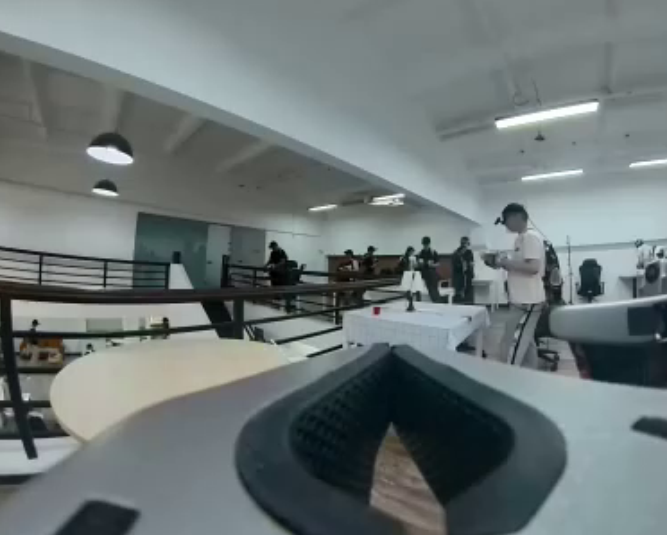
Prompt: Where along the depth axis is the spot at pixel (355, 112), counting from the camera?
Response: 241 cm.

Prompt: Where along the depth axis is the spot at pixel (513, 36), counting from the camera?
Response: 178 cm.

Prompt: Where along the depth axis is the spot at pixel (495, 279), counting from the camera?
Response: 526 cm.

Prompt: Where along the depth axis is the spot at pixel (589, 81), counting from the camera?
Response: 201 cm.

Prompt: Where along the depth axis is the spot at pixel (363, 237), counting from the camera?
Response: 759 cm.

